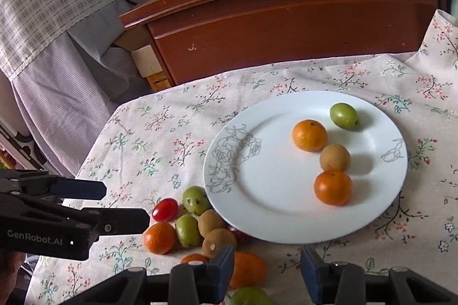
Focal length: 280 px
> How far does the small red tomato at column 167, row 207 lie from the point of view of this shot?
10.7 in
> Determine the physical width of the small orange at column 309, row 135.
1.4 in
> how far away is the small orange at column 309, row 135 from the camera in this shot
10.5 in
